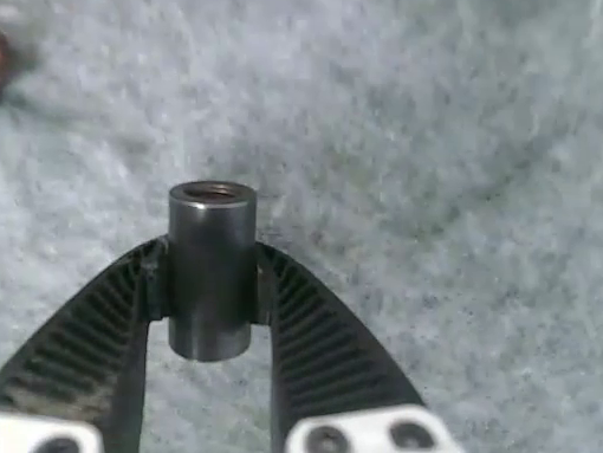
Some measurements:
<question>Guess how far the dark sleeve is from the lens.</question>
<answer>110 mm</answer>
<question>How long would the dark sleeve be if I held it up to a ruler?</question>
<answer>38 mm</answer>
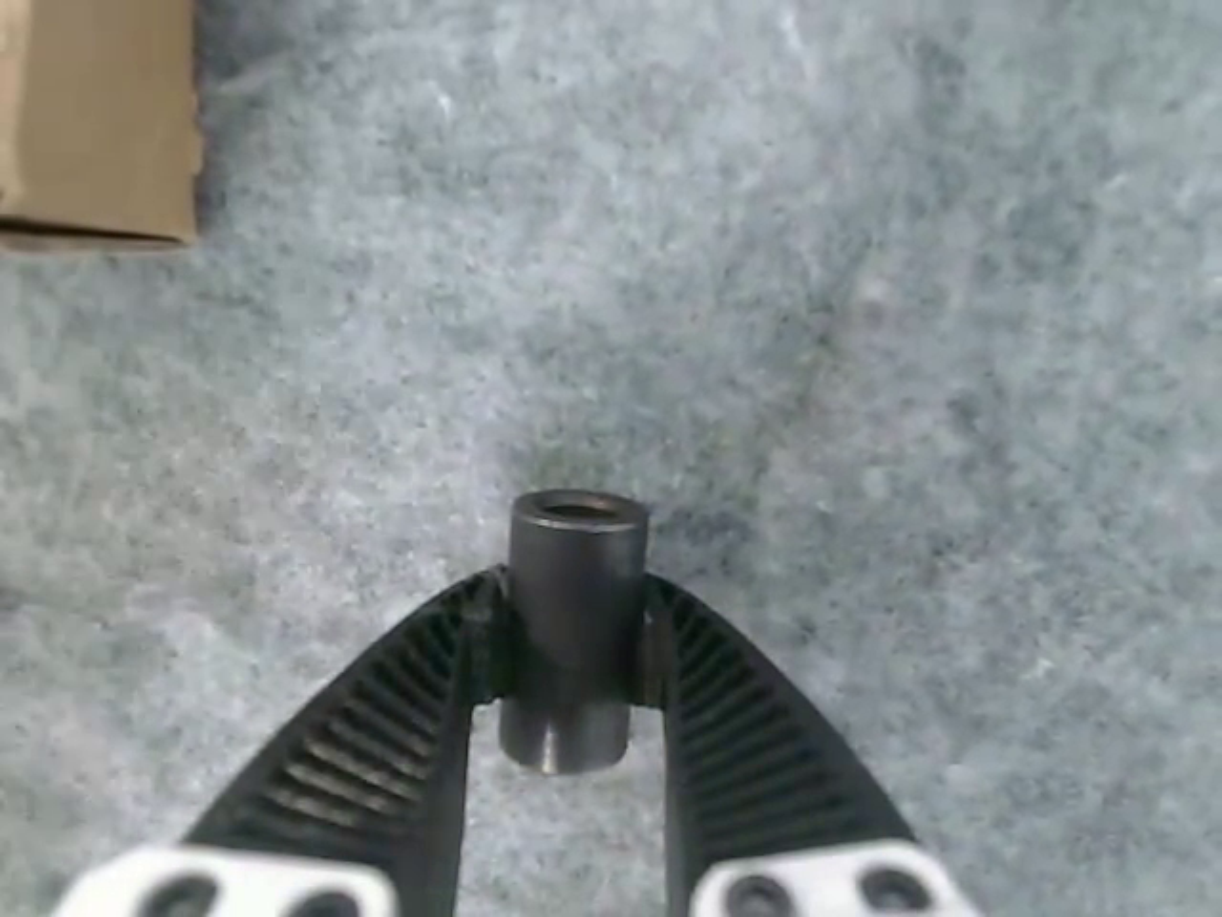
<question>Guess how far the upright dark sleeve is from the lens.</question>
<answer>111 mm</answer>
<question>How long would the upright dark sleeve be if I held it up to a ruler?</question>
<answer>39 mm</answer>
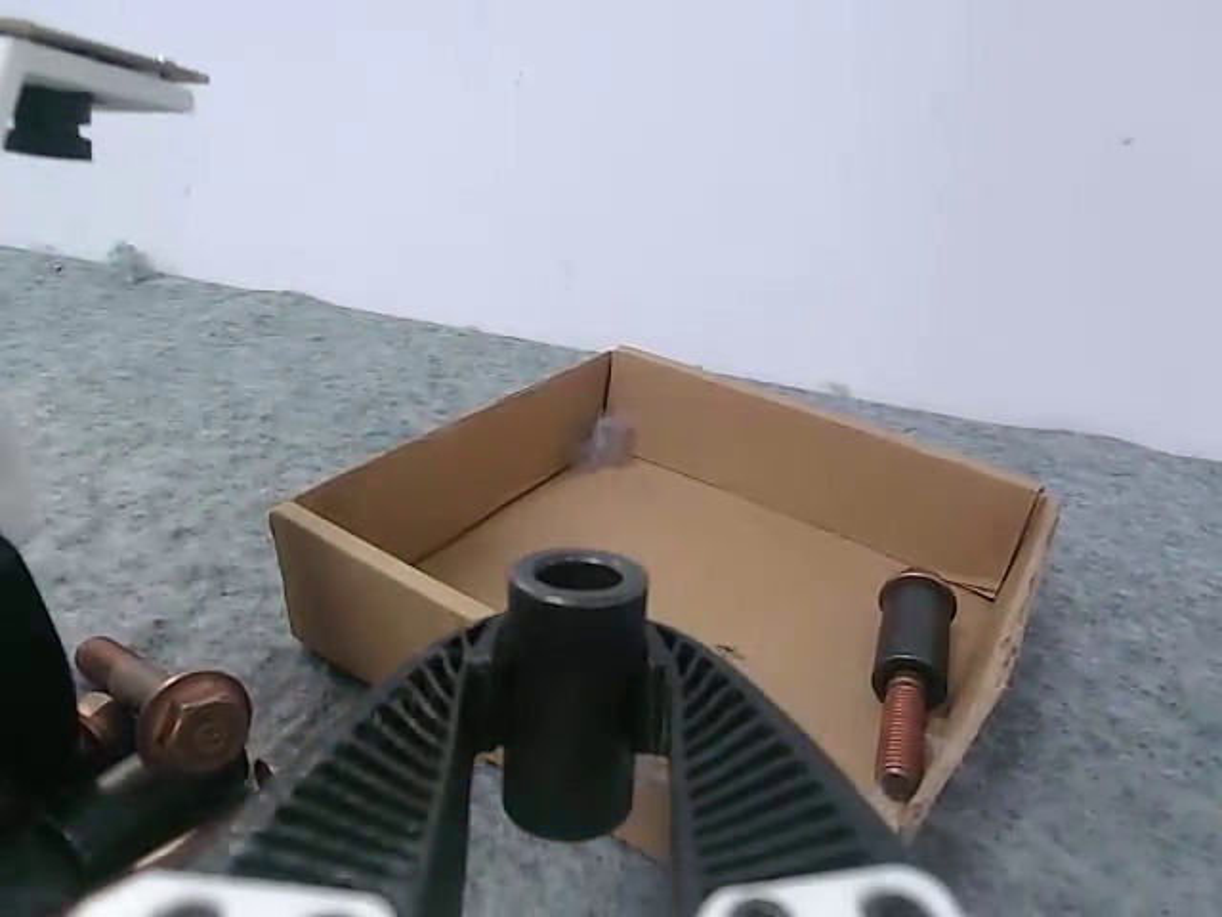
<question>Guess how far the sleeve is from the lens.</question>
<answer>112 mm</answer>
<question>How long would the sleeve be if I held it up to a ruler?</question>
<answer>39 mm</answer>
